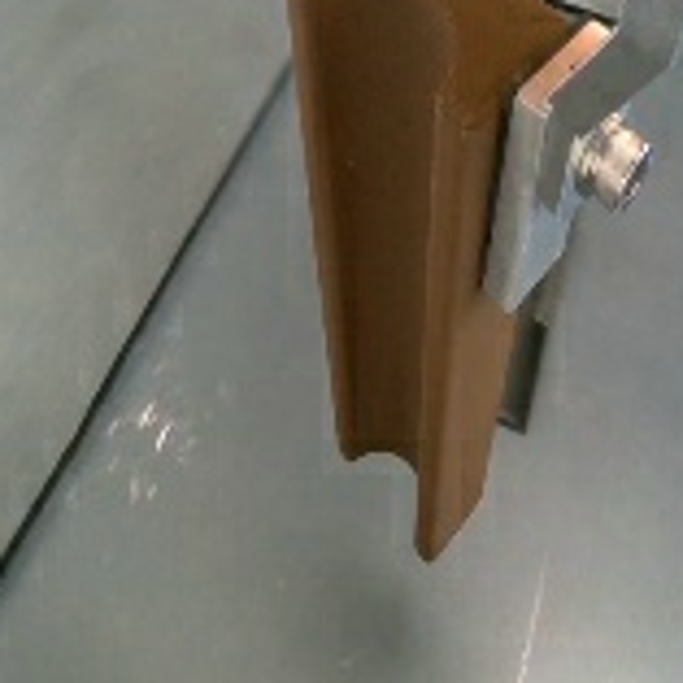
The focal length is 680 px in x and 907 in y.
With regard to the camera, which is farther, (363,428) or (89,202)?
(89,202)

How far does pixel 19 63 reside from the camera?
387 mm

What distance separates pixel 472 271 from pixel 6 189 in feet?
1.055

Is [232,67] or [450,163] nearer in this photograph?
[450,163]

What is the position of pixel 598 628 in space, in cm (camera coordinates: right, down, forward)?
(12.1, 10.1, 31.8)

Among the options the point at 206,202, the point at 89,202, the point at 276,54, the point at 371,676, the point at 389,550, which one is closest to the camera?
the point at 371,676

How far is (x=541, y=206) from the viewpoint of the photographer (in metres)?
0.112

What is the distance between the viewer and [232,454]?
0.374 metres

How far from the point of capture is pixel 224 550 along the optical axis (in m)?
0.350

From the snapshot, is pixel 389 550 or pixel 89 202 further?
pixel 89 202

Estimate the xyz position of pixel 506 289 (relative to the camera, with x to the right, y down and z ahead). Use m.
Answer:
(0.032, -0.008, 0.129)

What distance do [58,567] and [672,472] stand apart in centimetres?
31.7

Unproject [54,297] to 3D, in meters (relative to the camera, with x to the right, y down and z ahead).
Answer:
(-0.156, -0.018, 0.379)

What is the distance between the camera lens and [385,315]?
193mm

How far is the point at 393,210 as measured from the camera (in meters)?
0.163

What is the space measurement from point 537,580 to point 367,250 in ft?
0.678

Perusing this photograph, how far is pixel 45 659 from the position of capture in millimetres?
333

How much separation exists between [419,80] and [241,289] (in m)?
0.301

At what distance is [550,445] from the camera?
361 mm

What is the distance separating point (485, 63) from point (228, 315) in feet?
1.045

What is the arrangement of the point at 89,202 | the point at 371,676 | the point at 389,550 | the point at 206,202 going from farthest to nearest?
the point at 206,202, the point at 89,202, the point at 389,550, the point at 371,676

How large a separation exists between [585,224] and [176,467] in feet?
0.892

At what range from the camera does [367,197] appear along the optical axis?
0.530 ft
